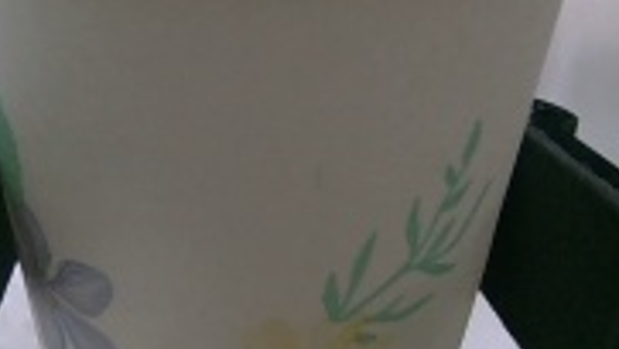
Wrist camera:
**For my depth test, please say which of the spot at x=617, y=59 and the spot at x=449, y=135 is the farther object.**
spot at x=617, y=59

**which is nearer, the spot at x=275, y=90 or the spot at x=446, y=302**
spot at x=275, y=90

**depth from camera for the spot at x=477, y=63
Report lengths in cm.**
6.6

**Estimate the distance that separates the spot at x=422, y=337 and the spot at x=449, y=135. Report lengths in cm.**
2.6

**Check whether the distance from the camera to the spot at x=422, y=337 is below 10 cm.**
yes

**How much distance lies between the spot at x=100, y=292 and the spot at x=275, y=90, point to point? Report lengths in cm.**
3.0

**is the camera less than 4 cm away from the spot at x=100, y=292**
no

